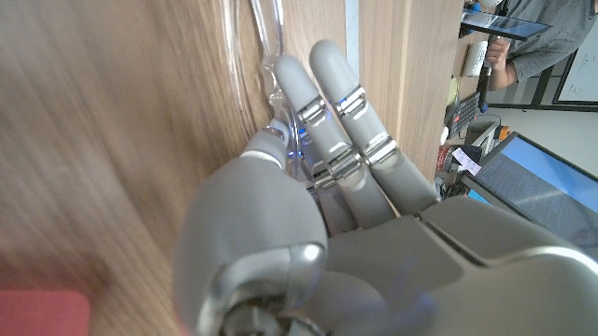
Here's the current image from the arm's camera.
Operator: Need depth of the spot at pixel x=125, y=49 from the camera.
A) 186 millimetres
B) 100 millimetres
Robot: B) 100 millimetres
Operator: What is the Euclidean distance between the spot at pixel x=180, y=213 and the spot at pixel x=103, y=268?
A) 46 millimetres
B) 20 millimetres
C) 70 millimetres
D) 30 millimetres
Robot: A) 46 millimetres
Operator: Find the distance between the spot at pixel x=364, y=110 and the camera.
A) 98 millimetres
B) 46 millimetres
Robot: A) 98 millimetres
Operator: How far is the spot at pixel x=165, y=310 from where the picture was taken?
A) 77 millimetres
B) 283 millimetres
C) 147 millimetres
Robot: C) 147 millimetres
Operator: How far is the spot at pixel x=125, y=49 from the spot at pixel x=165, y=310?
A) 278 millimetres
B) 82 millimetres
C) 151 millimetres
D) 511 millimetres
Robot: C) 151 millimetres
